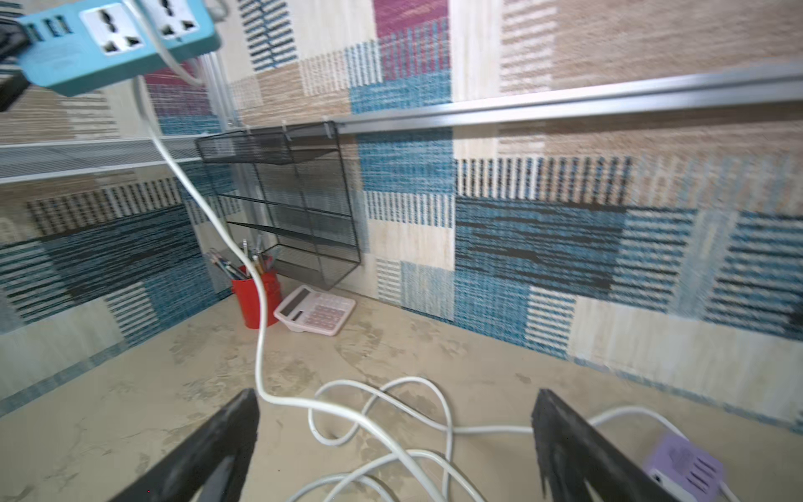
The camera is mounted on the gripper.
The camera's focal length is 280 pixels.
**Question:** An instruction says 'move ___ from the blue power strip near (90, 49) to reach the purple power strip near (681, 467)' in the camera's view. Which word would make it wrong, right or left?
**Answer:** Left.

**Question:** To get the purple power strip near (681, 467) sliding toward the blue power strip near (90, 49), which side of it do I hit, right or left, camera view?
**Answer:** Right.

